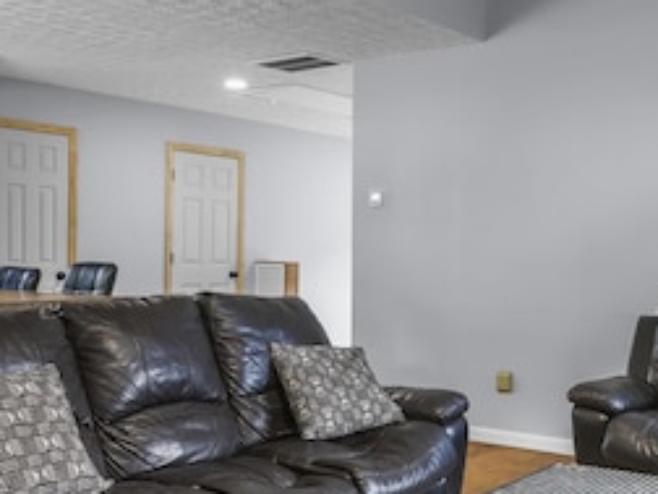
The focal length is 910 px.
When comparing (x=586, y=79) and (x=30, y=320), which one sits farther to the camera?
(x=586, y=79)

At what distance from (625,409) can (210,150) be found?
5.26 meters

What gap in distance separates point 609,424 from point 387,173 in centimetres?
251

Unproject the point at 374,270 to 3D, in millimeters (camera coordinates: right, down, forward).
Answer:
(306, 150, 5787)

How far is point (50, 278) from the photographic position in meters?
7.21

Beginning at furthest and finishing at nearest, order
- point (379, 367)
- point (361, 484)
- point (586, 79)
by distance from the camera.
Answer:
point (379, 367) > point (586, 79) > point (361, 484)

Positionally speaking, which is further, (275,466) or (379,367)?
(379,367)

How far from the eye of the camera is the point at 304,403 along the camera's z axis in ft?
10.9

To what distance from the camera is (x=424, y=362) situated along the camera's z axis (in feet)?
18.2

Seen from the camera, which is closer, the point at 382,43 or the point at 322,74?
the point at 382,43

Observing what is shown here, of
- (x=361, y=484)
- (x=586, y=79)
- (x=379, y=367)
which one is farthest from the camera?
(x=379, y=367)

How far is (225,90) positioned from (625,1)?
10.7ft

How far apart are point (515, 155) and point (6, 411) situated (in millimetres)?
3321

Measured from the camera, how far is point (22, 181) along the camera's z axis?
6990mm

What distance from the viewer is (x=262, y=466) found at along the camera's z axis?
303 cm

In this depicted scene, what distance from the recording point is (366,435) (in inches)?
132

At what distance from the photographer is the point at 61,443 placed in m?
2.65

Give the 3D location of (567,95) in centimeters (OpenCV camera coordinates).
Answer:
(134, -85, 494)

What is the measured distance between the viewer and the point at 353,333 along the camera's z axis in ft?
19.4

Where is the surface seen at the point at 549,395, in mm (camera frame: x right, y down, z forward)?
(1246, 839, 4984)

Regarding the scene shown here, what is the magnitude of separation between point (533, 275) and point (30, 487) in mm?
3231

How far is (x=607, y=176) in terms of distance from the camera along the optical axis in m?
4.78

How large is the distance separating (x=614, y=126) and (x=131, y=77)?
3.48m
